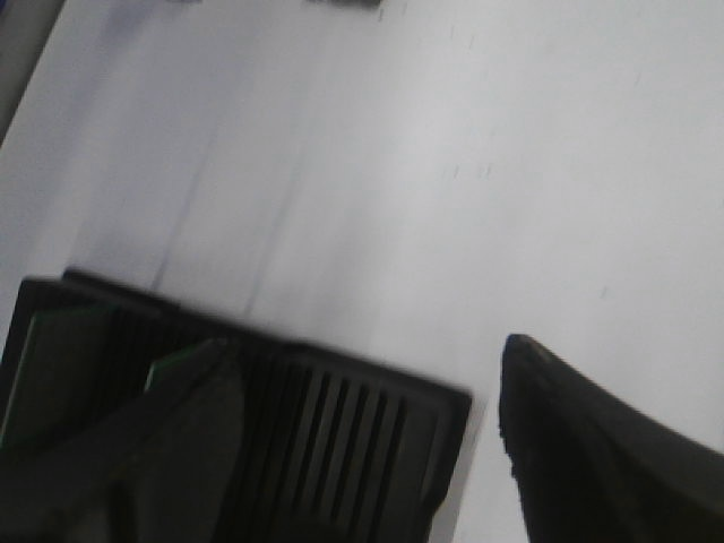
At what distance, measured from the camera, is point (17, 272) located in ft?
1.269

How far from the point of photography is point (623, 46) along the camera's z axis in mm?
286

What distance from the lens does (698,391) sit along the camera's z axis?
23.6 centimetres

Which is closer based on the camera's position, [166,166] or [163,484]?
[163,484]

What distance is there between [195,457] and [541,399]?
0.059 meters

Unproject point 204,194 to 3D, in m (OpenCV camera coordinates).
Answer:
(-0.101, -0.033, 0.352)

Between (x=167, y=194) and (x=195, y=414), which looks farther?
(x=167, y=194)

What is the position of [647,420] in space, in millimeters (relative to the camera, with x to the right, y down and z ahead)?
(41, 25, 81)

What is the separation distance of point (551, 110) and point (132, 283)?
10.55 inches

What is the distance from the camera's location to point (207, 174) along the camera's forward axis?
35.5 centimetres

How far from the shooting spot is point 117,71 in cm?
40.6

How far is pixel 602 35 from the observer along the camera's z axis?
0.291 meters

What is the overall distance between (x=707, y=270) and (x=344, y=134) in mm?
198

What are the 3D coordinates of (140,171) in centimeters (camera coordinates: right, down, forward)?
(-14.9, -5.0, 37.4)

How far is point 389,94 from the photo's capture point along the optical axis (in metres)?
0.326

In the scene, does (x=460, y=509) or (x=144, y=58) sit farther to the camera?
(x=144, y=58)

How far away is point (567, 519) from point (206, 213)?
0.297 metres

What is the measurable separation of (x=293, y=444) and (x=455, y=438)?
0.075m

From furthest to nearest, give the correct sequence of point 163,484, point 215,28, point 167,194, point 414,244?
1. point 215,28
2. point 167,194
3. point 414,244
4. point 163,484

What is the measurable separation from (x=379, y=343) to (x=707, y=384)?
147mm

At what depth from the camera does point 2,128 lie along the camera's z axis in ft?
1.368

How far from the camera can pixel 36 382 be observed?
246mm

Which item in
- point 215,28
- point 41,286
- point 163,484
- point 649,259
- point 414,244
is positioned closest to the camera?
point 163,484
